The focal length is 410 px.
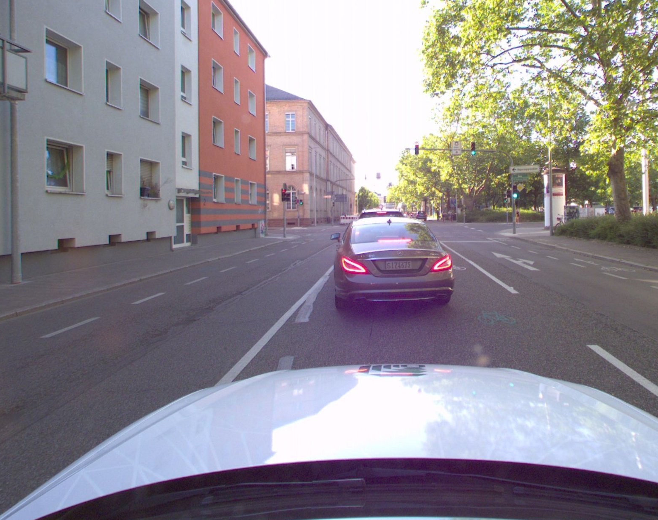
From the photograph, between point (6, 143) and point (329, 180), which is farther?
point (329, 180)

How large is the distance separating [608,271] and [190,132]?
1652cm

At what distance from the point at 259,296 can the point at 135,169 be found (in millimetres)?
8933

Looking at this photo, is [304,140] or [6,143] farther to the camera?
[304,140]

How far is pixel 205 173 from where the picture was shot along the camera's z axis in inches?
767

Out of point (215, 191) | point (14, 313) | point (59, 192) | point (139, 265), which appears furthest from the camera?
point (215, 191)

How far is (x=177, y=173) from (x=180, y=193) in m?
0.85

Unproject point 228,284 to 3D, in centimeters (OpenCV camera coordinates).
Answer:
(-219, 50, 984)

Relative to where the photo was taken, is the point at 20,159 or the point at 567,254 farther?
the point at 567,254

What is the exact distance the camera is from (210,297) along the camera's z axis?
8475 mm

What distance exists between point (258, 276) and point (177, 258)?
5675mm

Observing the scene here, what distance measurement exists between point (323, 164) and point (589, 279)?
47359 millimetres

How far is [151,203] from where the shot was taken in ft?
50.9

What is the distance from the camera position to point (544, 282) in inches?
324

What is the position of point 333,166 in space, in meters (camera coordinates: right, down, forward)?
(0.96, -14.15, 62.16)

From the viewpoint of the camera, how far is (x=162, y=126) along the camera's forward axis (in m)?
15.9

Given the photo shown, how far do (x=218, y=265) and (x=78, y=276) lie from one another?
139 inches

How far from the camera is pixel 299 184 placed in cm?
4491

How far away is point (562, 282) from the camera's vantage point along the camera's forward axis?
823 cm

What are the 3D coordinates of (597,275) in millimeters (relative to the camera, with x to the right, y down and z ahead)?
(6427, 383, 9180)

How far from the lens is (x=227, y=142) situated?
71.8 feet

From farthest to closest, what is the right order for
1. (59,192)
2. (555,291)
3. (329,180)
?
(329,180) > (59,192) > (555,291)

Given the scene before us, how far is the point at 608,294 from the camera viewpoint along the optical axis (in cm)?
694
